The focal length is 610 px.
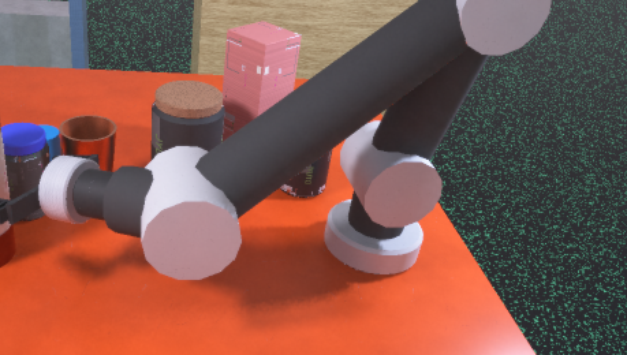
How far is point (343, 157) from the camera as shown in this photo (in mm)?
715

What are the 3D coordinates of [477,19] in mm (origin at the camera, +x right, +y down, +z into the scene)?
(144, -141, 576)

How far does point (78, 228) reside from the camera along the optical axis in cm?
69.0

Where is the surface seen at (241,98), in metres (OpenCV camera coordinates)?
(-0.096, -0.104, 0.803)

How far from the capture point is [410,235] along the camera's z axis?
726 mm

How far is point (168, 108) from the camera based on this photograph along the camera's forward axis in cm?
69.6

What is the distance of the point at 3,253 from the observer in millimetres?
610

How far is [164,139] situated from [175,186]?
0.227 meters

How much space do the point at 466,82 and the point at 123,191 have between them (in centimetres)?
34.7

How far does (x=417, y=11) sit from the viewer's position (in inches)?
22.78

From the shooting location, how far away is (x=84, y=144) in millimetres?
659

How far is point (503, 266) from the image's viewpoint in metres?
1.989

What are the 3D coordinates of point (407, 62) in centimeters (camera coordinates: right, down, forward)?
(8.2, -10.3, 56.2)

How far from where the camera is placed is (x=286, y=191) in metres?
0.816
